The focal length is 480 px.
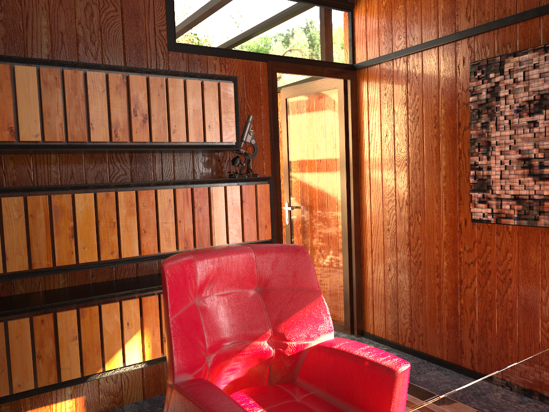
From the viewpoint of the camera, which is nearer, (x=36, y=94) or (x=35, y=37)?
(x=36, y=94)

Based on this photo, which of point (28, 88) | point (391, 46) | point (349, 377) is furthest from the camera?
point (391, 46)

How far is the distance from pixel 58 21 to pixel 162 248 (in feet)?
4.01

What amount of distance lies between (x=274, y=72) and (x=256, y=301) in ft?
5.74

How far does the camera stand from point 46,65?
80.5 inches

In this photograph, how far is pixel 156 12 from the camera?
2.59m

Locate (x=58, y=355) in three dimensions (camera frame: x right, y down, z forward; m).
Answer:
(-0.96, 0.66, 2.11)

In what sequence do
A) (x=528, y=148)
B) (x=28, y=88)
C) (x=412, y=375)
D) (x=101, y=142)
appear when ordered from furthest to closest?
(x=412, y=375) > (x=528, y=148) > (x=101, y=142) > (x=28, y=88)

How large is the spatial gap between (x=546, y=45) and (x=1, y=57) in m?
2.42

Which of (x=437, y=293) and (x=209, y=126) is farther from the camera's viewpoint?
(x=437, y=293)

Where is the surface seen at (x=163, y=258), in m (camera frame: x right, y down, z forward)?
(-0.55, 0.26, 2.35)

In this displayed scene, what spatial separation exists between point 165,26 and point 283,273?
1648 mm

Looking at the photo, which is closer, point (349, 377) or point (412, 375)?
point (349, 377)

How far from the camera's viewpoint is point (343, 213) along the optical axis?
351 cm

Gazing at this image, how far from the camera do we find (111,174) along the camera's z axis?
8.18 feet

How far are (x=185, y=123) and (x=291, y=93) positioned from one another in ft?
5.32

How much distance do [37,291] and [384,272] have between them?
2.15 metres

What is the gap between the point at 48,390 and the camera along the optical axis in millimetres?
2087

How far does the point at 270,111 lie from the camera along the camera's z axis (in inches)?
118

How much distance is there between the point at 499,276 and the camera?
2.58 metres

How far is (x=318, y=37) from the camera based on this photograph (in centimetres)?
323

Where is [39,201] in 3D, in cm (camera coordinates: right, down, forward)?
(-100, -2, 202)

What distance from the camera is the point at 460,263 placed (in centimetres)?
278
